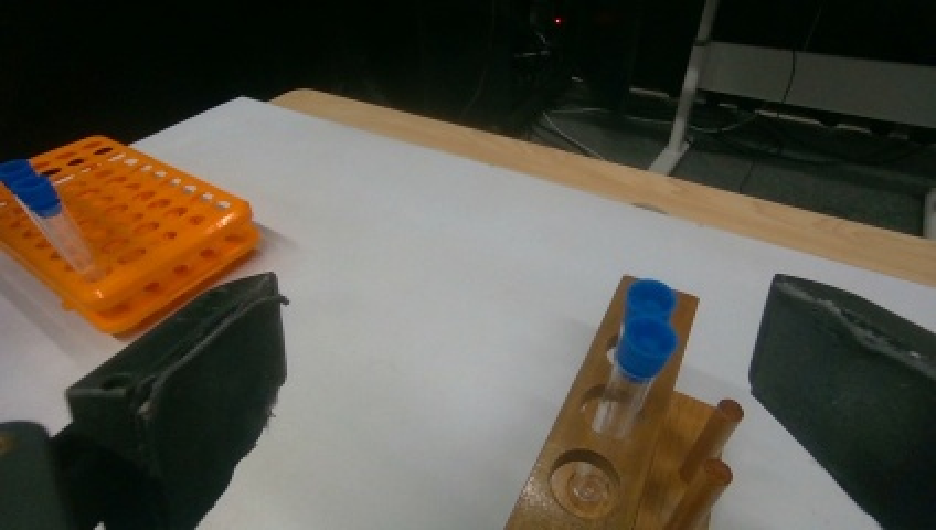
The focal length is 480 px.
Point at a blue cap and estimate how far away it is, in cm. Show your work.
Position in the image: (647, 343)
Endpoints: (631, 376), (658, 321)
Apparent size = sqrt((658 - 631)**2 + (376 - 321)**2) = 61 px
Physical size ~ 2.0 cm
Depth = focal length * physical size / apparent size = 480 * 2.0 / 61 = 15.7 cm
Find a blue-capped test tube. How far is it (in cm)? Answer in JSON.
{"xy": [29, 186], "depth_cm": 25.8}
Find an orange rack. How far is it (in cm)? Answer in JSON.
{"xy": [166, 228], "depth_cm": 34.0}
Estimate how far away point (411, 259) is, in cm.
37.5
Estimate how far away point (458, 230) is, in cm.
40.2
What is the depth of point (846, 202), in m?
1.46
